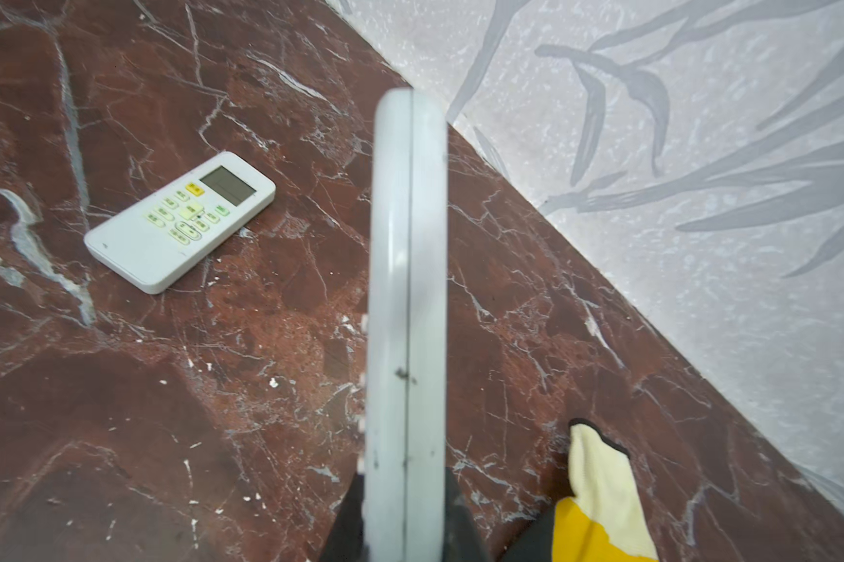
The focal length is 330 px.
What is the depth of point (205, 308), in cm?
23.6
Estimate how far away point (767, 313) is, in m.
0.40
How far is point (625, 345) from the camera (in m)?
0.41
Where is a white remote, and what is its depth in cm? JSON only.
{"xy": [153, 241], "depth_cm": 22.8}
